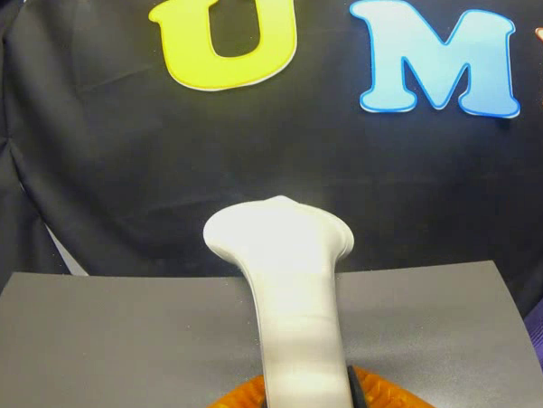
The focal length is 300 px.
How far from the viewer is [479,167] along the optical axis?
1.838 feet

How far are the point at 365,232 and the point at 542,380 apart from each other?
0.625 meters

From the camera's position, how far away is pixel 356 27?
0.468 meters

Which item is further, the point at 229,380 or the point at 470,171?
the point at 470,171

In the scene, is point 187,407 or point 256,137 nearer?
point 187,407

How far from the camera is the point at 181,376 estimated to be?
0.147 meters

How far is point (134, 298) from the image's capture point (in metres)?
0.209

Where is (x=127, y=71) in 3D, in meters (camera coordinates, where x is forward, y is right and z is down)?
(0.503, -0.304, -0.323)

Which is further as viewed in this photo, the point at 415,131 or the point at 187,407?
the point at 415,131

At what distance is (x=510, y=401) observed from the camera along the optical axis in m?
0.088

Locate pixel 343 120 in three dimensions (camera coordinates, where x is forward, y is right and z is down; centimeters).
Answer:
(57.4, 14.0, -19.9)

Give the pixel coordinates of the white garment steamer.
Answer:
[298, 336]

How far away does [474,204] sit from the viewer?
0.613 m

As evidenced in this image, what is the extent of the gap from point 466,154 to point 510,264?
0.498 meters

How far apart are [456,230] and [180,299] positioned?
2.368ft

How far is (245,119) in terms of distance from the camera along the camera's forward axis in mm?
582

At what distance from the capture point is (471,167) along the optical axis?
566 mm

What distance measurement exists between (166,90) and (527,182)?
870mm
